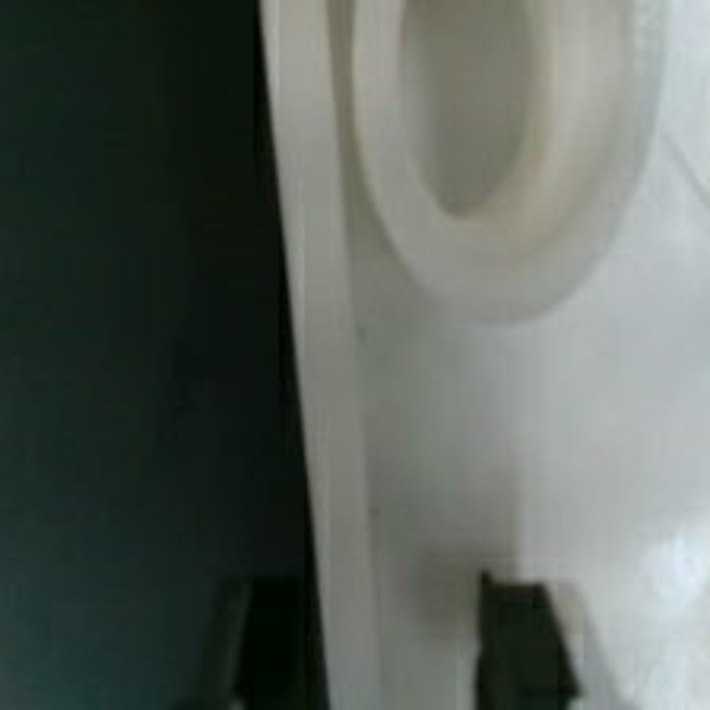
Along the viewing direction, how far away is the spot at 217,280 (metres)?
0.086 metres.
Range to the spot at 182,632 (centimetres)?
9.4 centimetres.
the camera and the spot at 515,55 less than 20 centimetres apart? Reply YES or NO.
YES.
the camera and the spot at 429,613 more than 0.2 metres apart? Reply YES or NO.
NO.
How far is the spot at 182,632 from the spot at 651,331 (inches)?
3.5 inches.
